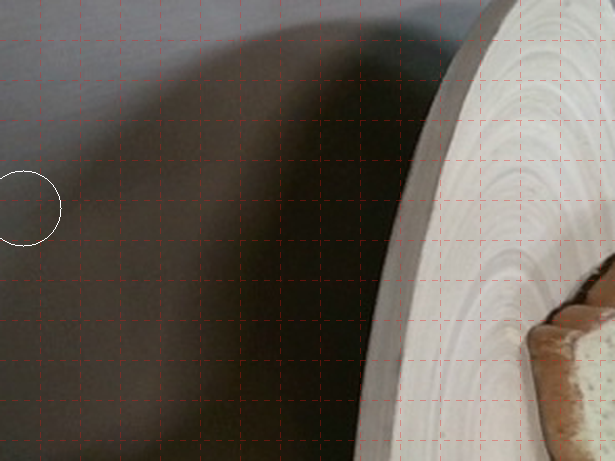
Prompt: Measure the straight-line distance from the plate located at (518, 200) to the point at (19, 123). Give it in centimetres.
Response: 14.3

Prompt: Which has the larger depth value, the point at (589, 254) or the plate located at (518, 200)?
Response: point at (589, 254)

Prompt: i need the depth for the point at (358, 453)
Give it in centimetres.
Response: 14.9

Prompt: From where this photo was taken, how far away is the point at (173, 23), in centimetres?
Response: 20.9

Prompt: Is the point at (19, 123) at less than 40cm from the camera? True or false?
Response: True

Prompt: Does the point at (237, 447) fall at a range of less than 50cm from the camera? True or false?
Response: True

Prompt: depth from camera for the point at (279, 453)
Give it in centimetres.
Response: 23.6

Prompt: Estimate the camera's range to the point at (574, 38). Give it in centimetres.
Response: 25.2

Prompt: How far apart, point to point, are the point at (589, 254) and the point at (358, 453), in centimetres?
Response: 17.8

